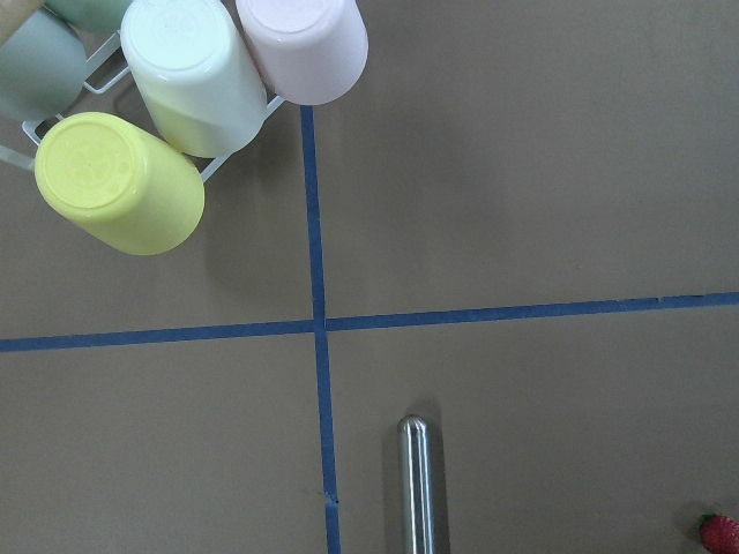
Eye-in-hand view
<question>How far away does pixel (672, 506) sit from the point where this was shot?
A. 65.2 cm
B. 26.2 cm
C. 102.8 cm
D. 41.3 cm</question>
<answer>D. 41.3 cm</answer>
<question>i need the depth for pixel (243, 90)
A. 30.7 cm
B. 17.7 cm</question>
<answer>A. 30.7 cm</answer>
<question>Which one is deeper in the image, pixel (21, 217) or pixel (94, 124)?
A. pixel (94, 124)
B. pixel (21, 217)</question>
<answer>B. pixel (21, 217)</answer>
